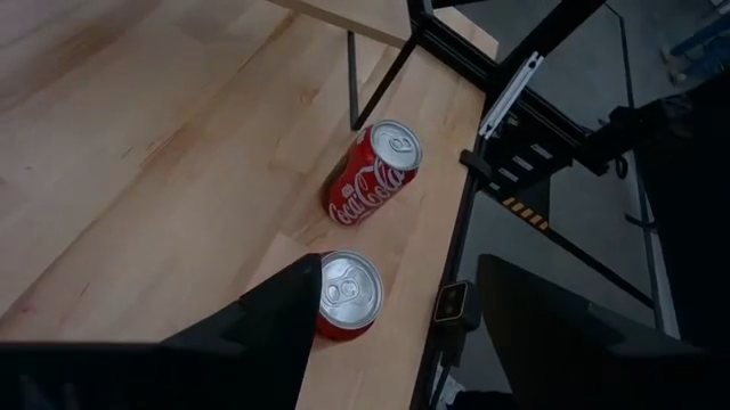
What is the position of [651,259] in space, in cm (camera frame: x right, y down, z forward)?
(180.8, 32.3, 232.4)

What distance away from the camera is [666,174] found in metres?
2.614

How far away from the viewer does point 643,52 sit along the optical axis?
3.741 metres

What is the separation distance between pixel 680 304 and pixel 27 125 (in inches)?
113.17

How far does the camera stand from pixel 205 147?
1.259 feet

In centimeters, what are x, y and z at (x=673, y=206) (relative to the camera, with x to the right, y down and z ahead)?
(206.1, -1.1, 246.1)

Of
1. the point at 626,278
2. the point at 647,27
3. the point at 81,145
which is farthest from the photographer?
the point at 647,27

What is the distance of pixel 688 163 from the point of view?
8.250 ft

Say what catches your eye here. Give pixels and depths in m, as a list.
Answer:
- table can [348, 289]: 0.253 m

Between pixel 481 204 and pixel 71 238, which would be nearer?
pixel 71 238

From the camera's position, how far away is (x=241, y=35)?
0.469 m

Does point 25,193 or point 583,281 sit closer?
point 25,193

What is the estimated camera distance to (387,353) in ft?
1.237

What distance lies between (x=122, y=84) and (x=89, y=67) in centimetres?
3.3

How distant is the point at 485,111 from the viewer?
25.23 inches

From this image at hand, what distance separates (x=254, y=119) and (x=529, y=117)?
1.623ft

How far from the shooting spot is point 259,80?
452 mm

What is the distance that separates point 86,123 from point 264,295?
0.370m
